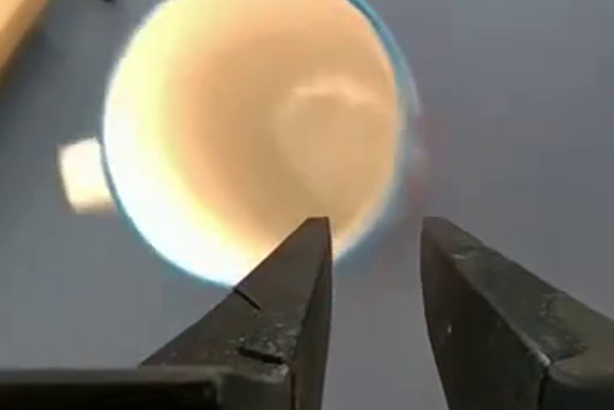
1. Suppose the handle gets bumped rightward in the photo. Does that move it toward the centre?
yes
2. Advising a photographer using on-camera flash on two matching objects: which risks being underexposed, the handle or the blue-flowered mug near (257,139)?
the handle
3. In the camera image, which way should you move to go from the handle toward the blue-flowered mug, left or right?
right
